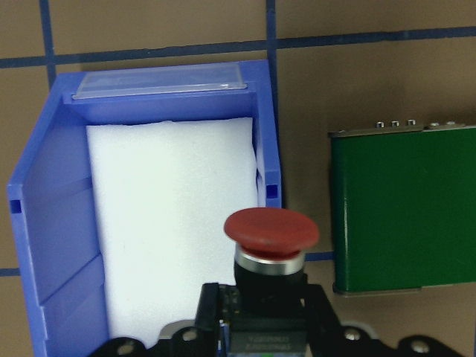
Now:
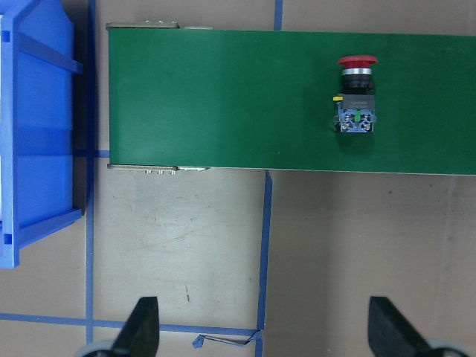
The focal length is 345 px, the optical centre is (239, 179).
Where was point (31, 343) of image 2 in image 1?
out of view
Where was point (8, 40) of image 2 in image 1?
[275, 195]
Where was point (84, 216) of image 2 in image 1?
hidden
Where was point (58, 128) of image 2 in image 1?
hidden
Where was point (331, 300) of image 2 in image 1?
out of view
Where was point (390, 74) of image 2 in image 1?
out of view
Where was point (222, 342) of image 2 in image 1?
out of view
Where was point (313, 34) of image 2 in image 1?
out of view
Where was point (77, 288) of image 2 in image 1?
out of view
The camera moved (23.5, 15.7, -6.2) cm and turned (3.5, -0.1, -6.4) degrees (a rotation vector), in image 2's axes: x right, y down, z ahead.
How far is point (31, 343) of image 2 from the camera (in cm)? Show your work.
In image 1: out of view, so can't triangulate
Estimated depth ≈ 49.0 cm
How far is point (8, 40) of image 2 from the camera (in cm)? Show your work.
In image 1: (275, 195)
Lens distortion: small
Corrected for the turn = (275, 195) rotated by (-3.5, 0.1, 6.4) degrees = (273, 220)
Disparity in x = 273 - 8 = 265 px
Pixels from centre = 273 - 239 = 34 px
Depth = (focal length · move right - pixels from centre · move ahead) / disparity = (345 · 23.5 - 34 · (-6.2)) / 265 = (8107.5 - (-210.8)) / 265 = 8318.3 / 265 = 31.4 cm
